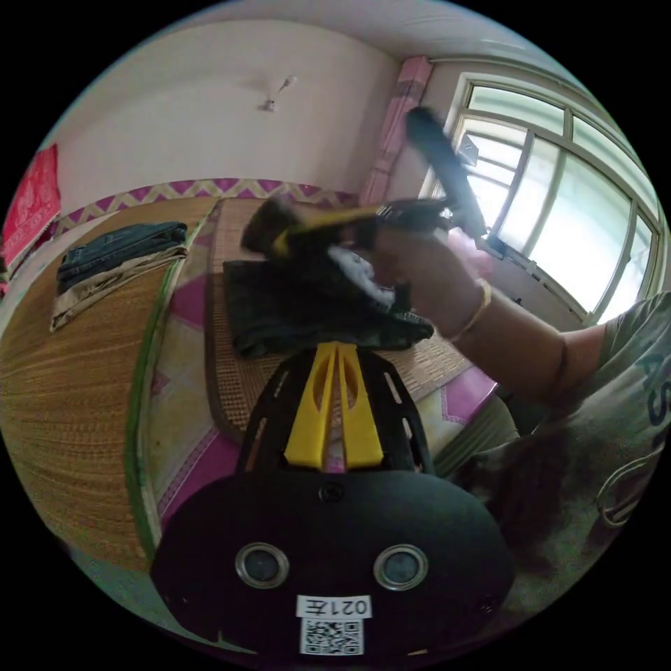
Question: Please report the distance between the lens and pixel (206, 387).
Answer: I'd say 24.1 cm.

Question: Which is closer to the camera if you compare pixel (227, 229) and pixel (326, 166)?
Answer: Should be pixel (227, 229).

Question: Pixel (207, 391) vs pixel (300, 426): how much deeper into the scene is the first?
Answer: Looks like 16.6 cm.

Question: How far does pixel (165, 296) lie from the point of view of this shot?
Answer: I'd say 31.3 cm.

